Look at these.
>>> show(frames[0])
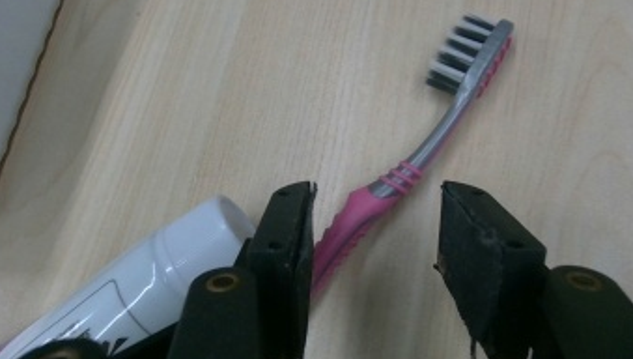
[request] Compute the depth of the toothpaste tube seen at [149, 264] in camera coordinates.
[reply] About 10.5 centimetres.
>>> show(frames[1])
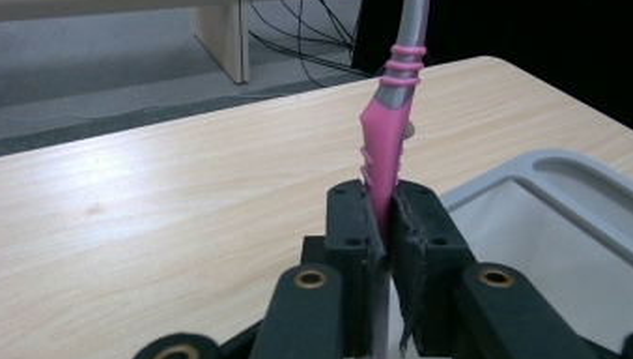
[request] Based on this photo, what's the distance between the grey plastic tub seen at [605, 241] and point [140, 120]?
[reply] ~150.6 centimetres
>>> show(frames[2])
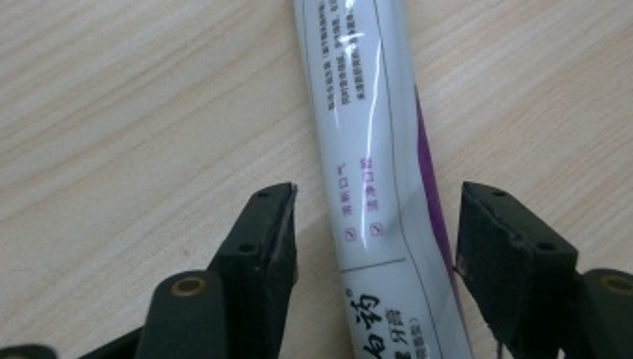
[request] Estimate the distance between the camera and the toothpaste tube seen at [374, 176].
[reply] It's roughly 10.7 centimetres from the lens.
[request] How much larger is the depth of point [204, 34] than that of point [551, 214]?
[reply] It's 2.2 centimetres deeper.
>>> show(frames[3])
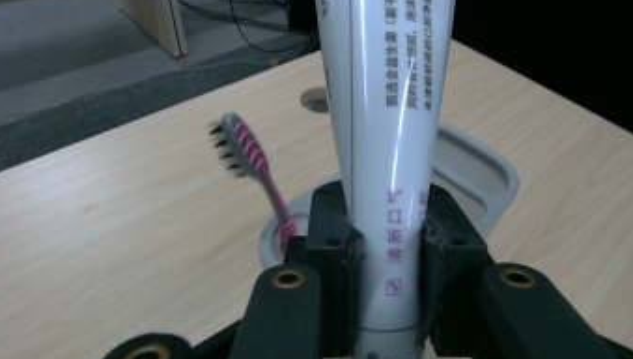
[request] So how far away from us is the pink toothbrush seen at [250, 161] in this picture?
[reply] Close to 17.2 centimetres.
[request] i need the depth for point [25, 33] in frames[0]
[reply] Roughly 16.5 centimetres.
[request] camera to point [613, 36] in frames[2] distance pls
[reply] The camera is 13.8 centimetres from point [613, 36] in frames[2].
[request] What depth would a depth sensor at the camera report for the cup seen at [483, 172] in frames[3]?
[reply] I'd estimate 24.3 centimetres.
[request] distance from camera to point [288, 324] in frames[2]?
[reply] Looks like 12.3 centimetres.
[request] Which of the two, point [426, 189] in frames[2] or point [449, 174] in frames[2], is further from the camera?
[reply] Point [449, 174] in frames[2] is deeper.
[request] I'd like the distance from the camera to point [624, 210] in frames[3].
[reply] Maybe 36.2 centimetres.
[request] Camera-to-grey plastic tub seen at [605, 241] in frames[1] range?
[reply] 13.8 centimetres or so.
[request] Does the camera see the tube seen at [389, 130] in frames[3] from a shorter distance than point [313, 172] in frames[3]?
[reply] Yes
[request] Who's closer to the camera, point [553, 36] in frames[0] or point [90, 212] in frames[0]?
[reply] Closer: point [553, 36] in frames[0]
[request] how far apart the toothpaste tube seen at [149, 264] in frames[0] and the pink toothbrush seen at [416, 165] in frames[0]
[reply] They're about 7.8 centimetres apart.
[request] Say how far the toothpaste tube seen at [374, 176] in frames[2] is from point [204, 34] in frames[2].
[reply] Looks like 8.5 centimetres.
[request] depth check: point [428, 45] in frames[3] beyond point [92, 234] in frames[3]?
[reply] No
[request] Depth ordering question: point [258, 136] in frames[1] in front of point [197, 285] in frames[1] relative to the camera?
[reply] No
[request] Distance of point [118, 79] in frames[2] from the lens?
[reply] 14.5 centimetres.
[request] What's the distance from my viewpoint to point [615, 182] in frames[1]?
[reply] Maybe 15.9 centimetres.
